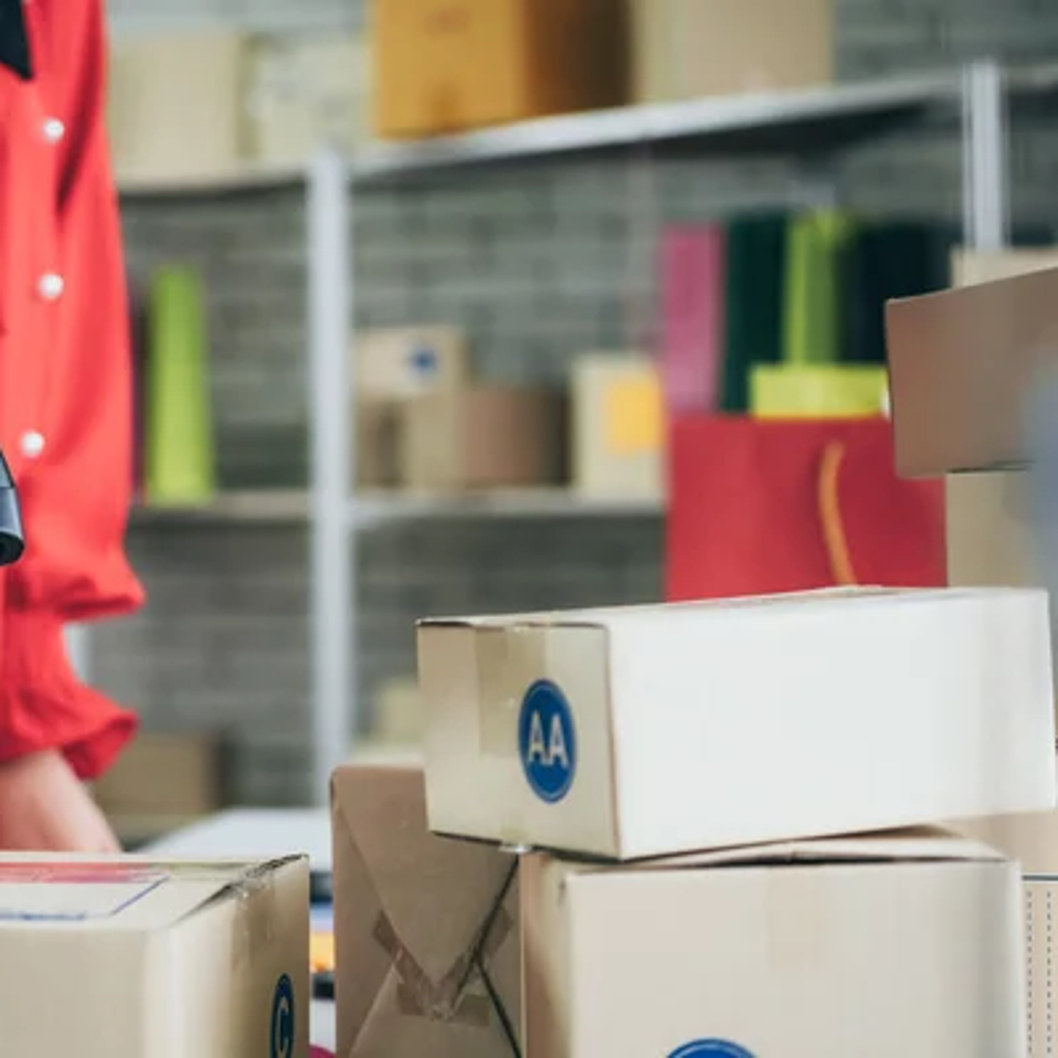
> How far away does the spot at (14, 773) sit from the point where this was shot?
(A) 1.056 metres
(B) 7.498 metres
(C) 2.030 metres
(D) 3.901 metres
(C) 2.030 metres
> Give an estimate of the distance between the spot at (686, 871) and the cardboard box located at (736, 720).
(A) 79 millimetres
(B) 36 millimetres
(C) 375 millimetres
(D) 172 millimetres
(A) 79 millimetres
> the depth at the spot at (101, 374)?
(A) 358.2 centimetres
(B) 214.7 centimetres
(B) 214.7 centimetres
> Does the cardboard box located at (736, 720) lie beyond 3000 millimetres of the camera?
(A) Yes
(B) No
(B) No
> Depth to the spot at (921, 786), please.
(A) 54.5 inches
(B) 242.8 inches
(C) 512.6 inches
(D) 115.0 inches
(A) 54.5 inches
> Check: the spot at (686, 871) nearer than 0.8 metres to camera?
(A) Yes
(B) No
(B) No
